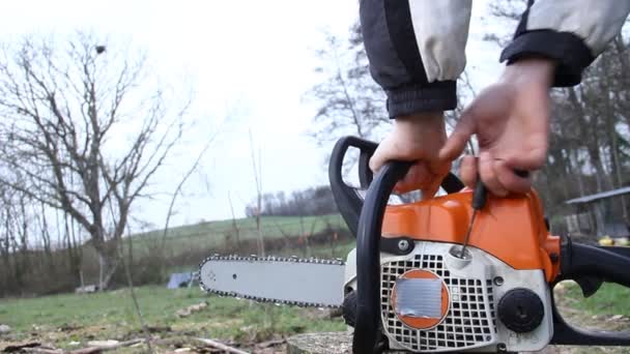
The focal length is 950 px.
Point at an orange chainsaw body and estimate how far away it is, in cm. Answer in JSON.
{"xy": [488, 231], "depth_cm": 144.1}
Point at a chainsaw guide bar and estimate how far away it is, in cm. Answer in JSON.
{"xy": [275, 279], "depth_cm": 190.6}
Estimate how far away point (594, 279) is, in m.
1.524
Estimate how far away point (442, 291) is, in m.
1.423
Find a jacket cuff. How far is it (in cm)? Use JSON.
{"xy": [554, 51], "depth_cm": 137.2}
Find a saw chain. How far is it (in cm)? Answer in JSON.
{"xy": [263, 261], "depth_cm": 191.6}
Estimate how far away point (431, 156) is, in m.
1.481
